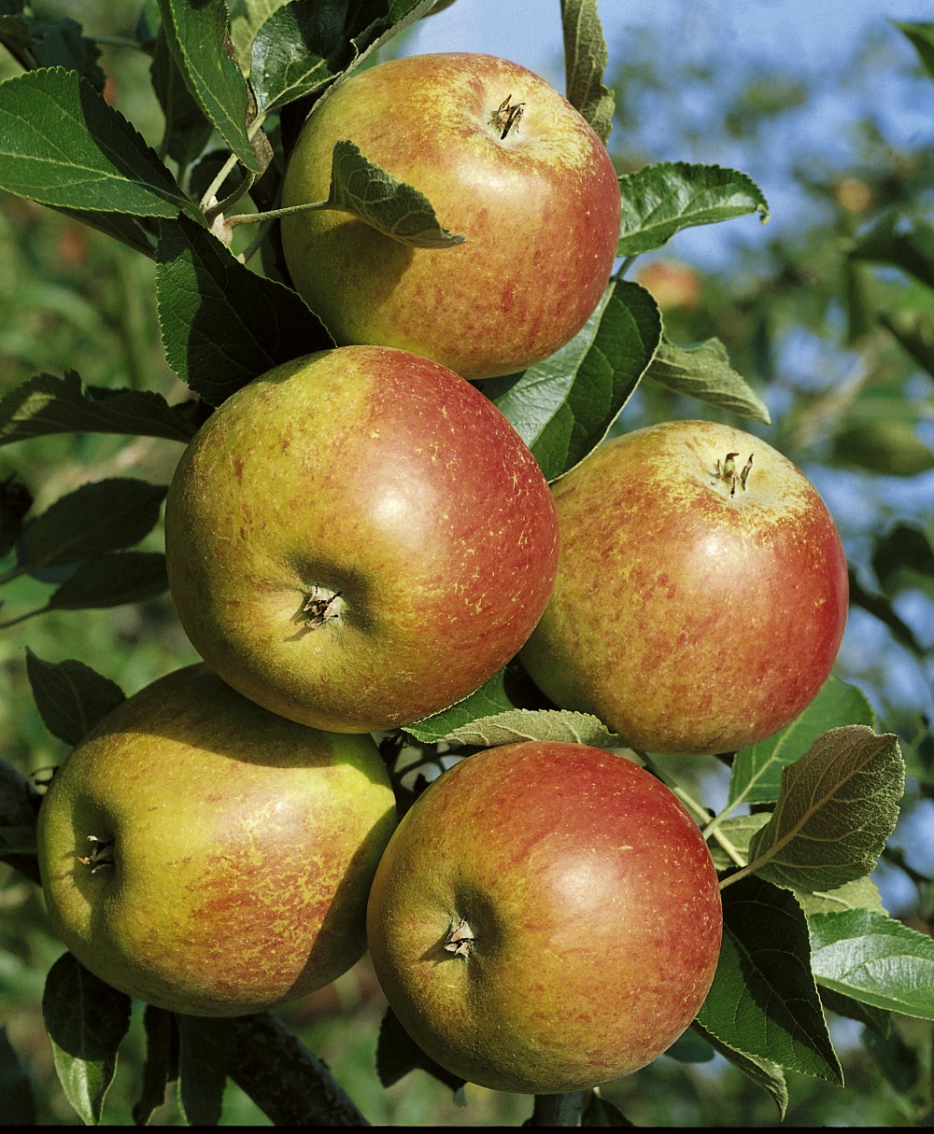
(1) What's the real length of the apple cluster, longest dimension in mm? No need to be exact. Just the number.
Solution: 192
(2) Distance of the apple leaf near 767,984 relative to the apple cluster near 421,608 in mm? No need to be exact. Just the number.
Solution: 105
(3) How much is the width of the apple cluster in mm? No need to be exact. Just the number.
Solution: 128
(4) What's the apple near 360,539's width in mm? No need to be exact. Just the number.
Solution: 74
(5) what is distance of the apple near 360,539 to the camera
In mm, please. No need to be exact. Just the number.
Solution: 321
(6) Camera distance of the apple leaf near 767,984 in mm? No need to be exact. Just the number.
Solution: 351
